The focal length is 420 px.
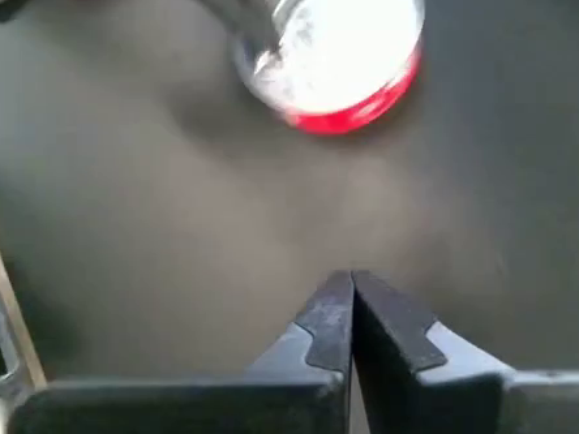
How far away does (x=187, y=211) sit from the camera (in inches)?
9.35

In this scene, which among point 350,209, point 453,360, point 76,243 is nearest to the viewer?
point 453,360

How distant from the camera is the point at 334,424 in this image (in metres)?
0.036

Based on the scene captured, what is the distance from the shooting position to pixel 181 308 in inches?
9.07

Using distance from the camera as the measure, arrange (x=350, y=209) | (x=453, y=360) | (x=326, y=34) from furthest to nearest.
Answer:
(x=350, y=209)
(x=326, y=34)
(x=453, y=360)

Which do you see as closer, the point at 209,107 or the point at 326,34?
the point at 326,34

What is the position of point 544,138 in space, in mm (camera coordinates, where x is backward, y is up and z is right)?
(-189, 36, 118)

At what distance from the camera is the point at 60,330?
0.250 meters

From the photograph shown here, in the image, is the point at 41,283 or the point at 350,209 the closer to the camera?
the point at 350,209

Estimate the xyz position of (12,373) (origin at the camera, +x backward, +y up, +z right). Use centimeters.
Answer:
(-24.3, -8.7, -15.3)

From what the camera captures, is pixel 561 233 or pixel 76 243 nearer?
pixel 561 233

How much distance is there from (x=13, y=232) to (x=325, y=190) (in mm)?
197

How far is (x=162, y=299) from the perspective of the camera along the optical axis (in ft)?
0.769

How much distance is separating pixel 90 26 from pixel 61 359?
0.205m

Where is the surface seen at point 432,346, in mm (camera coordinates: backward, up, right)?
(-64, -20, 22)

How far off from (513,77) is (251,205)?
5.68 inches

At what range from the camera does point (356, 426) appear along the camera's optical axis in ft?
0.642

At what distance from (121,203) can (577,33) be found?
252 mm

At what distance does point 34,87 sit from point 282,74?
0.630 feet

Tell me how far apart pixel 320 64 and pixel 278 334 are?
12.9 centimetres

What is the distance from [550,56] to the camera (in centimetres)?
19.2

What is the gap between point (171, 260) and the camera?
23.6cm

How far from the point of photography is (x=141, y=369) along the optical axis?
0.232 metres
